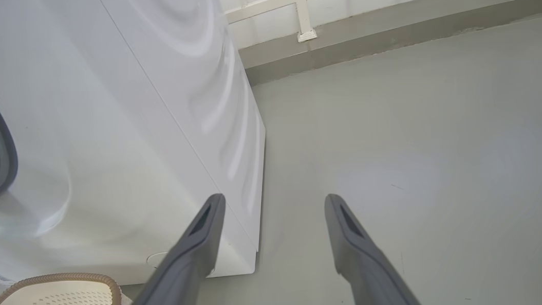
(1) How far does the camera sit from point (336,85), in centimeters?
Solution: Approximately 73.2 cm.
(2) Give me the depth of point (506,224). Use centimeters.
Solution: Approximately 34.4 cm.
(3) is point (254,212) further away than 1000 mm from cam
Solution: No.
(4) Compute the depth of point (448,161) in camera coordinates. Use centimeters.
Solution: Approximately 44.5 cm.
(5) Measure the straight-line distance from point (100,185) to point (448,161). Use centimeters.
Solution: Approximately 52.4 cm.
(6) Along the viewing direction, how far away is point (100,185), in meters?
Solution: Approximately 0.243 m.
